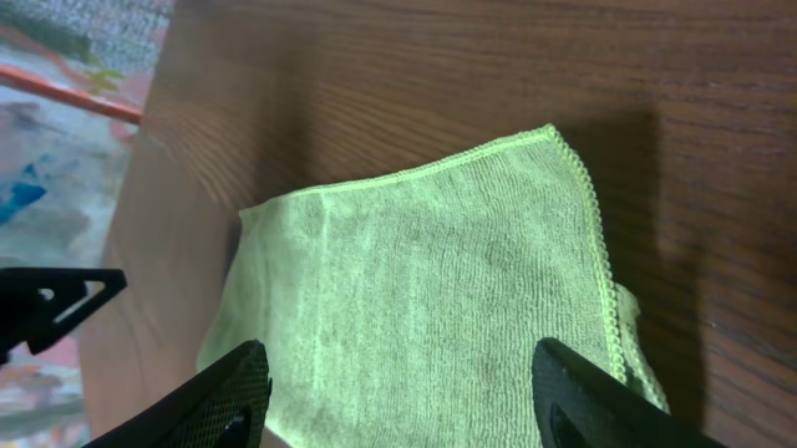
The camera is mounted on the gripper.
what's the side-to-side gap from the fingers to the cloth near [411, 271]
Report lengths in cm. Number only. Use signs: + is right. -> +0.8
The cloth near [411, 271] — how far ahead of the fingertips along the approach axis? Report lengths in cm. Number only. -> 10.4
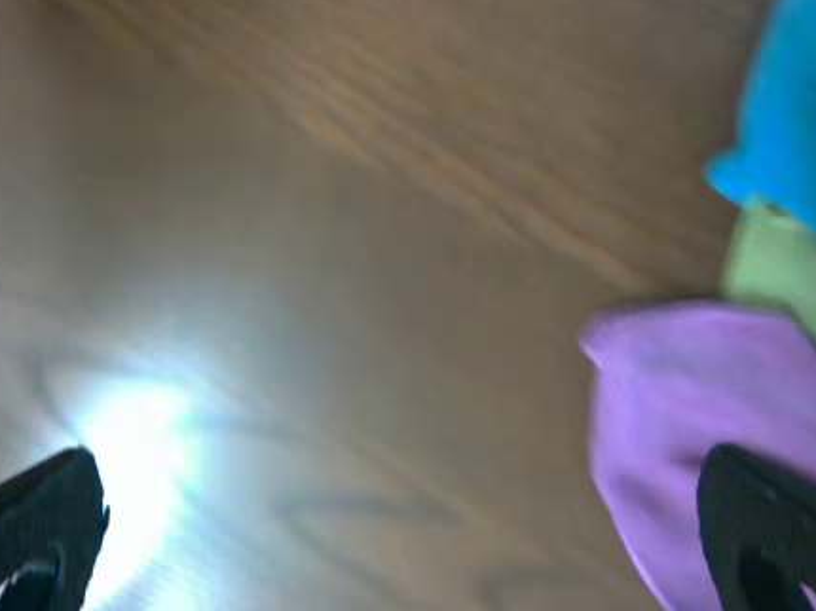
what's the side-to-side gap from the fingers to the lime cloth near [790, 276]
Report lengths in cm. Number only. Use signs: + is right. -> +25.0
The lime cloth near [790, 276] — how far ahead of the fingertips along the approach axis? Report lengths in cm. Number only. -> 27.9
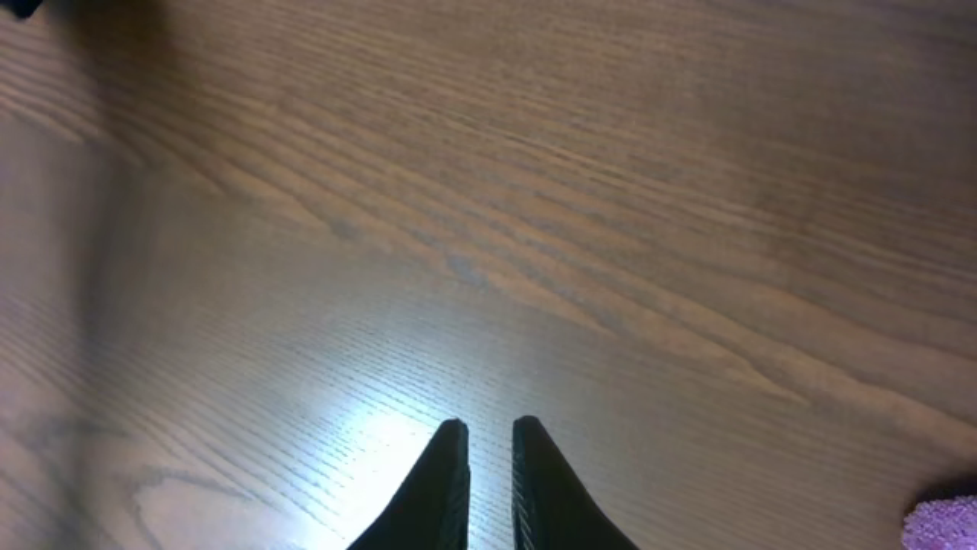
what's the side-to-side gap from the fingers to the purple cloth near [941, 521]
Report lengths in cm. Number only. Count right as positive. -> +20.8
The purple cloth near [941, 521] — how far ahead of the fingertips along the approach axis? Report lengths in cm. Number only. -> 8.8
